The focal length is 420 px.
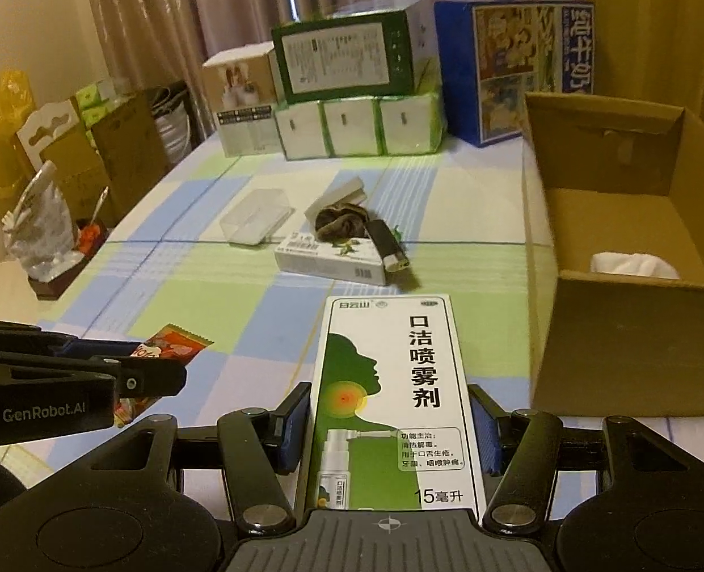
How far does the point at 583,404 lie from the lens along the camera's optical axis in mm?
255

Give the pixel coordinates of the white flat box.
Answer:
(332,259)

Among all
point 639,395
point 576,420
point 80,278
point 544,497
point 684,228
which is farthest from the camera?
point 80,278

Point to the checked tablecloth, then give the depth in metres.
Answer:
[230,307], 0.432 metres

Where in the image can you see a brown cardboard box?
(667, 262)

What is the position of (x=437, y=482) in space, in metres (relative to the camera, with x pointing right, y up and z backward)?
(0.022, -0.052, -0.102)

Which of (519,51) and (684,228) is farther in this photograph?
(519,51)

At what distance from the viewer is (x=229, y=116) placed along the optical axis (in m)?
0.682

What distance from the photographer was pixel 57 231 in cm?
108.4

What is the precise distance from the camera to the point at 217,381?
35.7 cm

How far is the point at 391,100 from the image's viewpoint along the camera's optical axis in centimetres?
56.7

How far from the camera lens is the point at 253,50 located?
62.6cm

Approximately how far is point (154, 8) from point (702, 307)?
2059mm

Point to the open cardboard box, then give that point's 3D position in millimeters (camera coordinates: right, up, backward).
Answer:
[645,341], at (169, -32, -202)

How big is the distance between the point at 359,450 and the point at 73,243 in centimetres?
132.8

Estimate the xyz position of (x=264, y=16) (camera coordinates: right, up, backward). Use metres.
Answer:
(-0.361, 1.042, -1.393)

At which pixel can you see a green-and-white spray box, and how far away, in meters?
(393,404), 0.125 meters

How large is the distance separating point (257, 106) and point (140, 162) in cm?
91.6

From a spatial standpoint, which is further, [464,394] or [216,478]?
[216,478]

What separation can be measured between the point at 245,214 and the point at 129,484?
0.490m

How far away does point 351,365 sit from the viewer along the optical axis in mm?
139

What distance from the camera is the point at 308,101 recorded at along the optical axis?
23.79 inches
